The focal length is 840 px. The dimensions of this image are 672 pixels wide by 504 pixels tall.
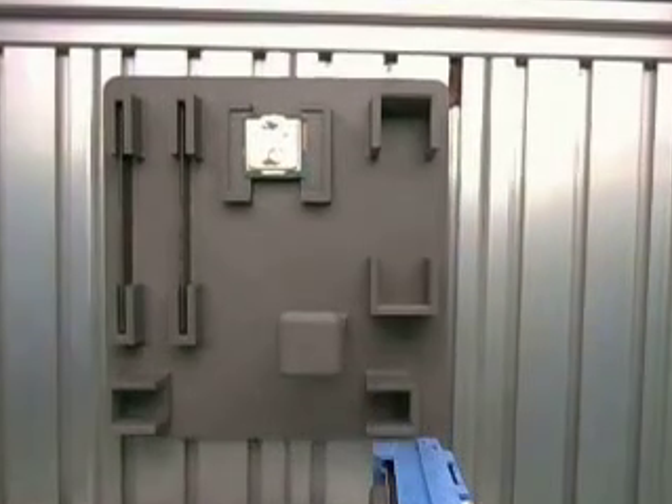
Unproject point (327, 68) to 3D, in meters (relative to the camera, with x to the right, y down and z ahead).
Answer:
(-0.004, -0.111, 0.525)

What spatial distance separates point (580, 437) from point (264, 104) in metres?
0.282

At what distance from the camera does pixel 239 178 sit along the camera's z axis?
1.654ft

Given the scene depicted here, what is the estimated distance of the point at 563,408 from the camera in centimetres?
50.9

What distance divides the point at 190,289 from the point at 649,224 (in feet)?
0.927

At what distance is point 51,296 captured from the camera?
0.524 m

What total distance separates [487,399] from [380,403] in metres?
0.073

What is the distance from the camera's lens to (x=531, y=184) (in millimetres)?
514

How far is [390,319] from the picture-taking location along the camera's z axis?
1.666ft

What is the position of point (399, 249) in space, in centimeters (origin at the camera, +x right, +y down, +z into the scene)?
(3.9, -0.1, 50.7)

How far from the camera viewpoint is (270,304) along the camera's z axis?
0.511m

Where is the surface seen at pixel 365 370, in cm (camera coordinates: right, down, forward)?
(1.8, 7.3, 50.8)

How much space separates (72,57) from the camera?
0.526 metres

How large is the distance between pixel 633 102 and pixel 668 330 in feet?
0.467

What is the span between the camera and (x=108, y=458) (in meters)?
0.520

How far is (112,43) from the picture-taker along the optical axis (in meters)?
0.525

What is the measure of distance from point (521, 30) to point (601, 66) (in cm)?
5.4

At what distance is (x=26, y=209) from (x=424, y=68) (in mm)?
258
